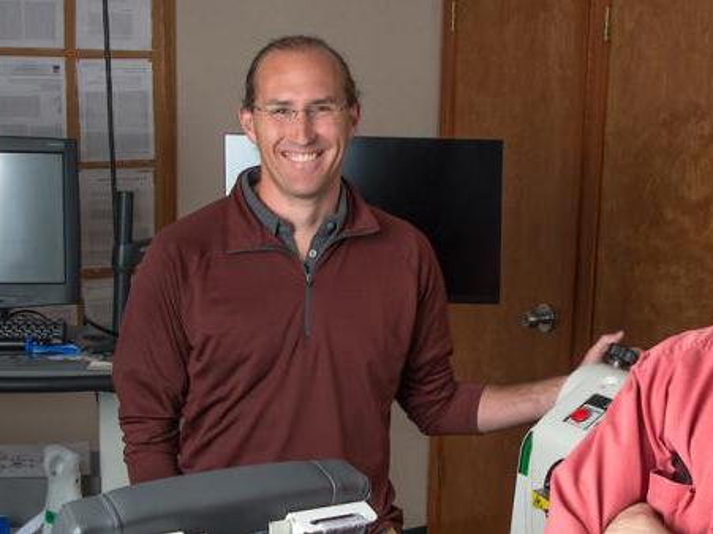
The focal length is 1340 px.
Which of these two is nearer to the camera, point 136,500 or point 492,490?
point 136,500

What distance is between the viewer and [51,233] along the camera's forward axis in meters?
3.07

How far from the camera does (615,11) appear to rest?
9.99 feet

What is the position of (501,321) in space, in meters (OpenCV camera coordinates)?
(0.38, 0.14, 3.44)

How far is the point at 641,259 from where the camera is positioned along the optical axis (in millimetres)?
3024

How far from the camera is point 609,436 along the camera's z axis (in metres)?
1.44

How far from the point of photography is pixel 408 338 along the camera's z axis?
2.20 meters

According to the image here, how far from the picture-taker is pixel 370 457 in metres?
2.16

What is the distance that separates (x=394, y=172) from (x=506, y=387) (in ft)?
2.23

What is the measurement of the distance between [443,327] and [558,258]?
1063mm

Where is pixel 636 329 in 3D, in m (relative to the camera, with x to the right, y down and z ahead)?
(0.65, 0.14, 3.05)

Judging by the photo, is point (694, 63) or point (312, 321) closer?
point (312, 321)

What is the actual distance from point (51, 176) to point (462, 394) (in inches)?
47.3

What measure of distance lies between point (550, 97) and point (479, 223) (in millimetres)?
572

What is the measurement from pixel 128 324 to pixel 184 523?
1.02 m

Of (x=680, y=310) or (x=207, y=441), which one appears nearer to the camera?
(x=207, y=441)

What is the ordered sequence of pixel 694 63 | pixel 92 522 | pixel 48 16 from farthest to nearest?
pixel 48 16 > pixel 694 63 > pixel 92 522

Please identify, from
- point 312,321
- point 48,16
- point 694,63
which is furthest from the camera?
point 48,16

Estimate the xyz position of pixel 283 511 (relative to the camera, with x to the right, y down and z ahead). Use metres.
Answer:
(-0.06, 0.21, 1.18)

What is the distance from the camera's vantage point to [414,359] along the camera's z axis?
7.44 feet

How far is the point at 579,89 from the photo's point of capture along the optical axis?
3.17m

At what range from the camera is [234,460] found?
213cm

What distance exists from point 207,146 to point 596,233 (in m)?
1.02
